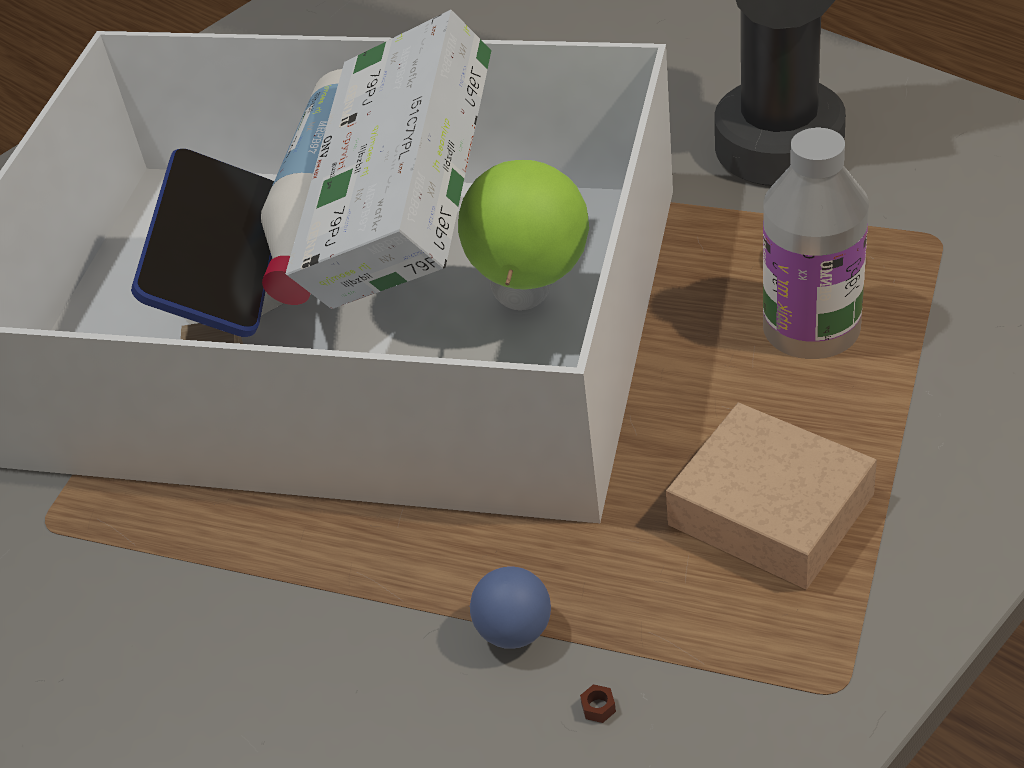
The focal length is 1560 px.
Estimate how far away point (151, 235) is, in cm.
94.2
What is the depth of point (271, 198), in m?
0.958
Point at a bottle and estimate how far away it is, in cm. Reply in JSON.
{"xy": [814, 250], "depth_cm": 89.2}
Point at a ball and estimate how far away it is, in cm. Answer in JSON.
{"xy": [510, 607], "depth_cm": 79.9}
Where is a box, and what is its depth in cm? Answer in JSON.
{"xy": [391, 163], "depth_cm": 88.7}
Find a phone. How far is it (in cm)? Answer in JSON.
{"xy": [206, 245], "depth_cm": 95.8}
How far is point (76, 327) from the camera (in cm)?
104.7
